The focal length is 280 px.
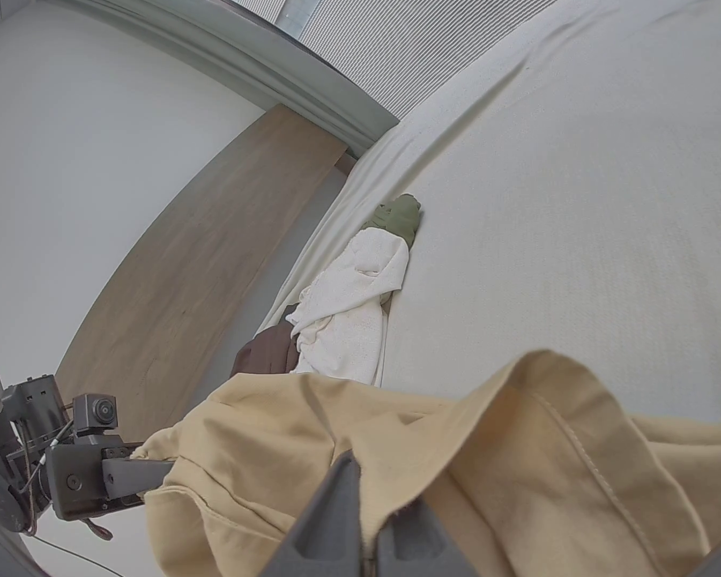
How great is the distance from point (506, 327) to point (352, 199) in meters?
0.681

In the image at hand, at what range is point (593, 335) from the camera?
0.346ft

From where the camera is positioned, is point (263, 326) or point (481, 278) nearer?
point (481, 278)

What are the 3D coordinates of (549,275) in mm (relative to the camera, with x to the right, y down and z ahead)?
(112, -9, 145)

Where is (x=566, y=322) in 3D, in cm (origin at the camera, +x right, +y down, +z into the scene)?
(10.6, 1.6, 12.1)

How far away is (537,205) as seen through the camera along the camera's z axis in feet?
0.597

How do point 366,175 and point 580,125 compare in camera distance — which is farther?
point 366,175

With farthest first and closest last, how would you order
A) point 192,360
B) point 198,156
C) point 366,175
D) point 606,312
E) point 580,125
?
point 198,156 > point 366,175 > point 192,360 > point 580,125 > point 606,312

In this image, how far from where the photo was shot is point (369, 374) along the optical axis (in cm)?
22.9

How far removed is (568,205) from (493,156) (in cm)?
14.7

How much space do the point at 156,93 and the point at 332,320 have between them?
4.543 feet

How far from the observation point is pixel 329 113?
1086mm

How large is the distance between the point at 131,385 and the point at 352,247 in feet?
2.438

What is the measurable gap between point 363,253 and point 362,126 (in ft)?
3.345

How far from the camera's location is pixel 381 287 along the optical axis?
0.274 m

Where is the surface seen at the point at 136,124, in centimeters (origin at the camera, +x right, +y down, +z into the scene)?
(-89.1, -66.6, 83.4)

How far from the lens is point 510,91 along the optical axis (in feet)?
1.073

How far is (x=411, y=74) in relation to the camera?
3.124 ft

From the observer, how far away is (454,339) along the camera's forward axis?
184mm

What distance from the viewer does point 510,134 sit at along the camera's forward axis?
0.880 feet

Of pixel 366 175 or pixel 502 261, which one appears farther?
pixel 366 175

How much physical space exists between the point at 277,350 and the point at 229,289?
554mm

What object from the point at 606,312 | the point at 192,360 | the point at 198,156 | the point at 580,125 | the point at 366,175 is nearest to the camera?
the point at 606,312
